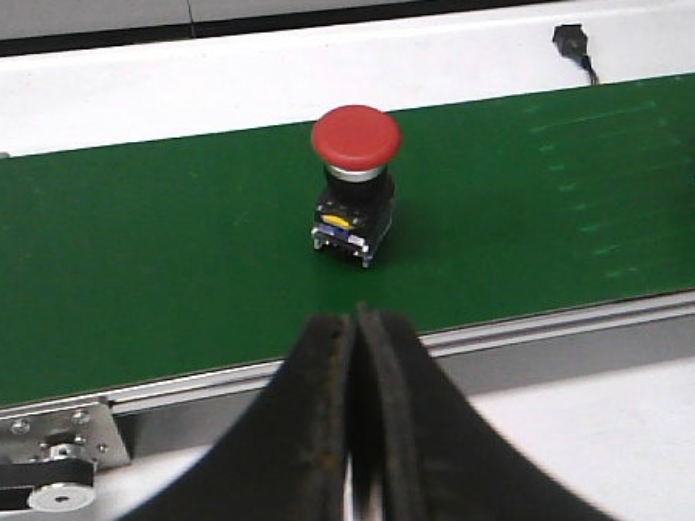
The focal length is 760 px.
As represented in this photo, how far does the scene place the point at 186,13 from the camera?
571 millimetres

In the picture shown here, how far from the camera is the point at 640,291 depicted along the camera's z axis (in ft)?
1.203

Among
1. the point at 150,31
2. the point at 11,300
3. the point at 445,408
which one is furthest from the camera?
the point at 150,31

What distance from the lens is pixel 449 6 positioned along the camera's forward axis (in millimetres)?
611

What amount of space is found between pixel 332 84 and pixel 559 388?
273 mm

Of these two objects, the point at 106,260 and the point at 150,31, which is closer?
the point at 106,260

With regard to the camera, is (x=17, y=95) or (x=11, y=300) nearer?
(x=11, y=300)

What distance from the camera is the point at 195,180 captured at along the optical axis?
40.5 centimetres

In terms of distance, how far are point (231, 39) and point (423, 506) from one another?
0.556 metres

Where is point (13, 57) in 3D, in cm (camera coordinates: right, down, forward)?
(-25.1, -15.2, 56.3)

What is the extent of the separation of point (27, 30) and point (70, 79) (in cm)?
5.5

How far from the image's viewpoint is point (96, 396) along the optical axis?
0.335 meters

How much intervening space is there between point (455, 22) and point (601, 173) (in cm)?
24.3

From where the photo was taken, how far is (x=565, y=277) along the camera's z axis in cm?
37.1

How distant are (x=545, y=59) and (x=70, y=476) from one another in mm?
436

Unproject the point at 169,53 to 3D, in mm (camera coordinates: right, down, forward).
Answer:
(-136, -158, 570)

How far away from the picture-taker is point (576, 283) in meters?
0.369

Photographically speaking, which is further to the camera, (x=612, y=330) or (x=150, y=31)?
(x=150, y=31)

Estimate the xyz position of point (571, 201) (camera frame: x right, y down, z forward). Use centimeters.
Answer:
(11.9, -3.1, 39.9)

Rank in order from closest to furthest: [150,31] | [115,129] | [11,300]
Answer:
1. [11,300]
2. [115,129]
3. [150,31]

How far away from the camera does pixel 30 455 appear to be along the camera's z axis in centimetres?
35.1

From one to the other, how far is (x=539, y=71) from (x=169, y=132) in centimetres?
27.8

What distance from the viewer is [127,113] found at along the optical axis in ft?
1.743
